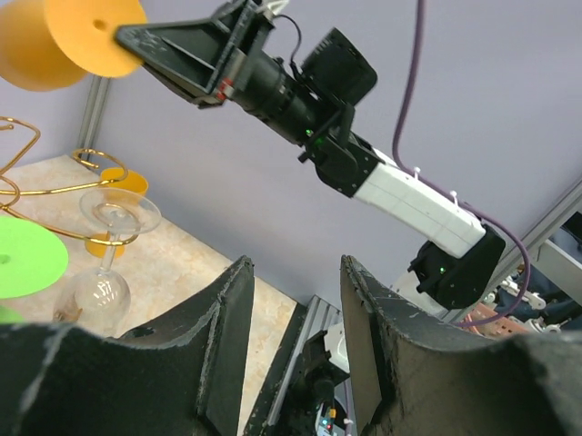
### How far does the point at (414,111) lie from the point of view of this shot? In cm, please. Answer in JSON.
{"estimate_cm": 71.0}

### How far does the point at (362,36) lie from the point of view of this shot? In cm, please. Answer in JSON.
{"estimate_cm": 67.8}

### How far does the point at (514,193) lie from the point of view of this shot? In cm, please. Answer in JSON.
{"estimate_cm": 72.5}

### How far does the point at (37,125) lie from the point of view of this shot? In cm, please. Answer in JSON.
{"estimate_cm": 78.4}

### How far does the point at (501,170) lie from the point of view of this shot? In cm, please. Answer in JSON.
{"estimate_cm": 71.4}

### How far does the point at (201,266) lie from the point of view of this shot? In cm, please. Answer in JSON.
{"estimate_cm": 82.1}

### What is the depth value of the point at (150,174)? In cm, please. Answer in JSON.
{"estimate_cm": 92.8}

